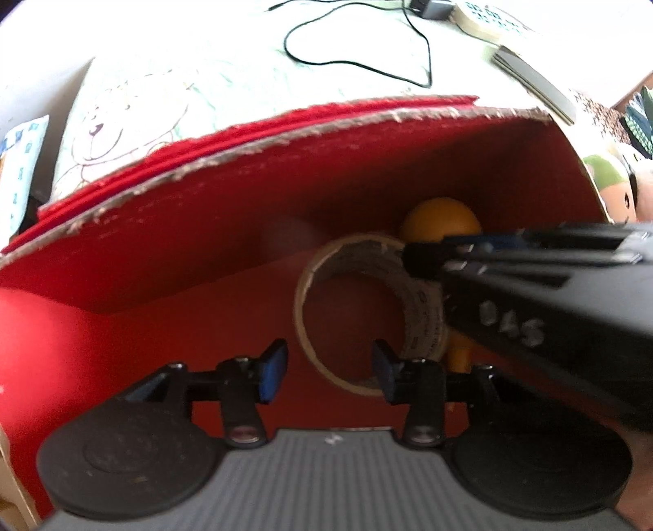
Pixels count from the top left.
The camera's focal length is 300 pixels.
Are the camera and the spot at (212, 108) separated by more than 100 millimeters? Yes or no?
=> yes
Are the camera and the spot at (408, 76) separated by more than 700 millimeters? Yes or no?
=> no
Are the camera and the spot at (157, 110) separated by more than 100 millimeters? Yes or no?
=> yes
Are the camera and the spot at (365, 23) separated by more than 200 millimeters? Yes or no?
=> yes
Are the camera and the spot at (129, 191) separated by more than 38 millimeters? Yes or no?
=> yes
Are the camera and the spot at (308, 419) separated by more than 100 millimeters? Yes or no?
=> yes
